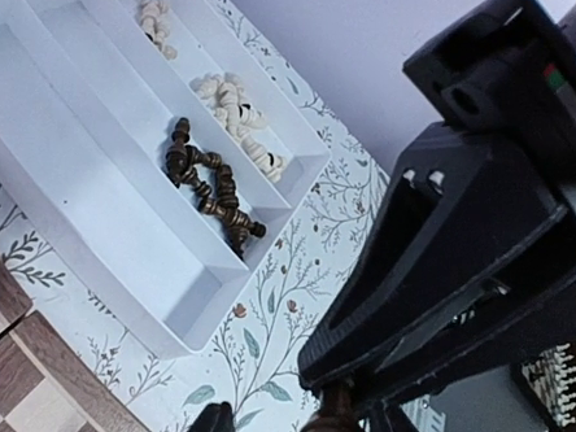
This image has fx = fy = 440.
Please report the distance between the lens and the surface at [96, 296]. 0.247 m.
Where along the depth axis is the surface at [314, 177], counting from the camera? 0.395 m.
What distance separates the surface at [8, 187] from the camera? 0.224 m.
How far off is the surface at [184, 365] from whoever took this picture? 0.270 m.
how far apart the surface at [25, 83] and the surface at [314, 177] 0.252 m.
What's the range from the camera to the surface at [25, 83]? 0.259 m.
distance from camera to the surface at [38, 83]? 0.267 m.
